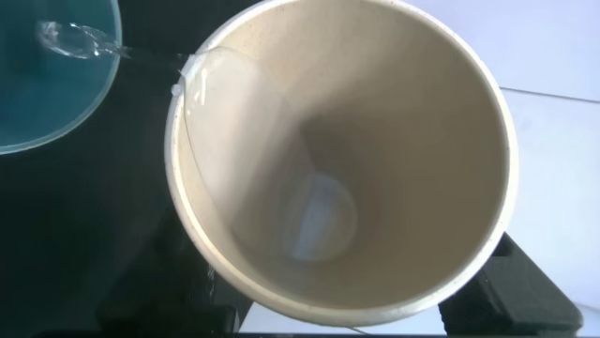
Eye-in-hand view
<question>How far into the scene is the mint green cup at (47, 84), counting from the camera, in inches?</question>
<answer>It's 4.3 in away.</answer>
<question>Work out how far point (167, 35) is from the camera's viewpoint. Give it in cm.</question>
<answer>Maybe 25.9 cm.</answer>
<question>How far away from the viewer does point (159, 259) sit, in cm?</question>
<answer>About 7.5 cm.</answer>
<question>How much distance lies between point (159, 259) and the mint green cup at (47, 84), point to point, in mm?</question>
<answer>roughly 85 mm</answer>
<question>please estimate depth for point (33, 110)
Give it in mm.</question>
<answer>It's about 104 mm away.</answer>
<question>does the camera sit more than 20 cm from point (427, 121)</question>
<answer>No</answer>
